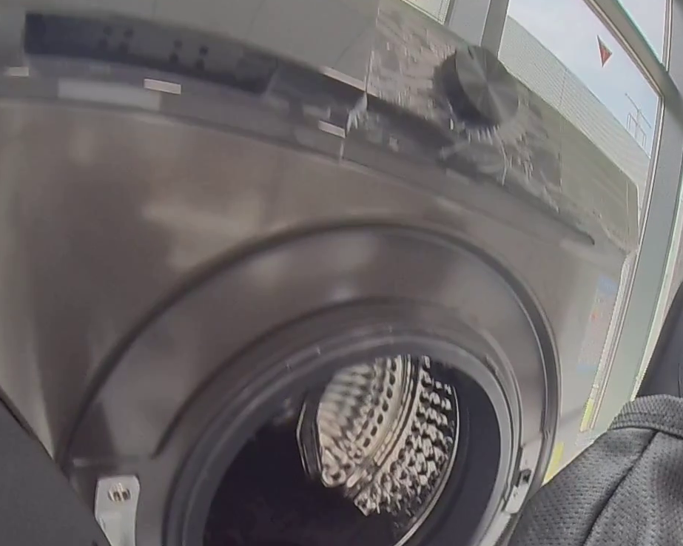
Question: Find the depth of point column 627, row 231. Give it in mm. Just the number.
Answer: 361

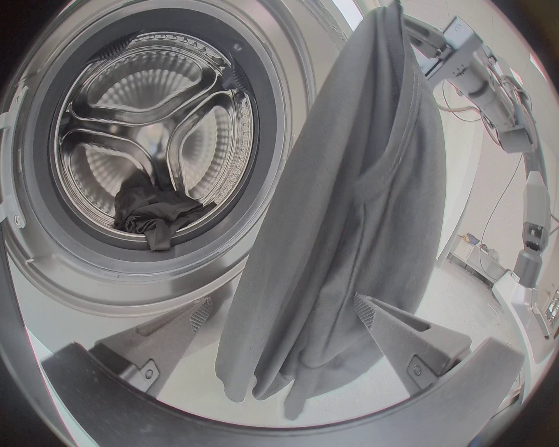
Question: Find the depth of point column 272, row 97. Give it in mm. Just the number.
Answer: 165

